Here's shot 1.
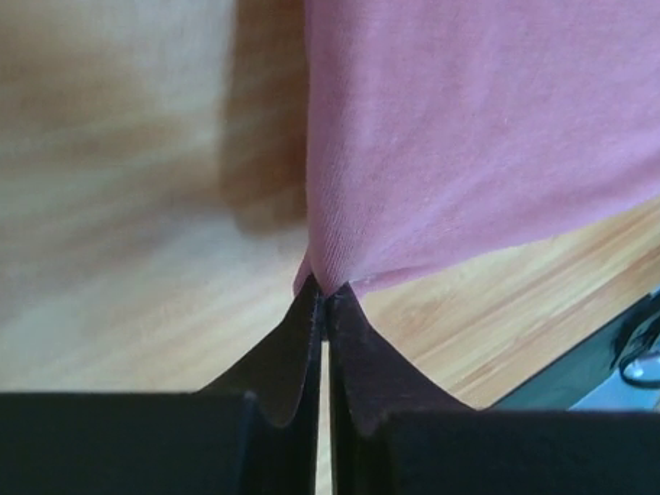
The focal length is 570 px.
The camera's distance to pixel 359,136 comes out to 137mm.
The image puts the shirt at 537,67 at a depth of 162mm.
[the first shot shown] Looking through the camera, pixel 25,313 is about 127mm away.
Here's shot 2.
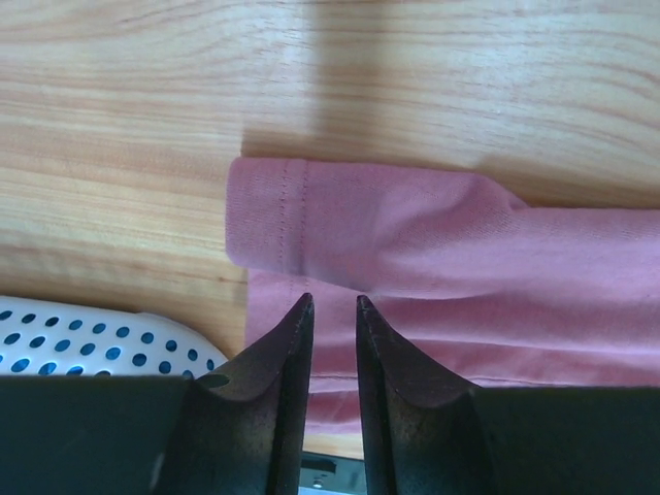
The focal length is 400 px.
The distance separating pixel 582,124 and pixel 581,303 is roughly 71mm.
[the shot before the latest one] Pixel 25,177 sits 107mm from the camera.
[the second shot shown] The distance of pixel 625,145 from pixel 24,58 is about 168mm.
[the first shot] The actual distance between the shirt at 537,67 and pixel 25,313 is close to 150mm.
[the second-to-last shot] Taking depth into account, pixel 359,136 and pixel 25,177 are 74mm apart.
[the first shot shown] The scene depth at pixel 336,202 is 140mm.
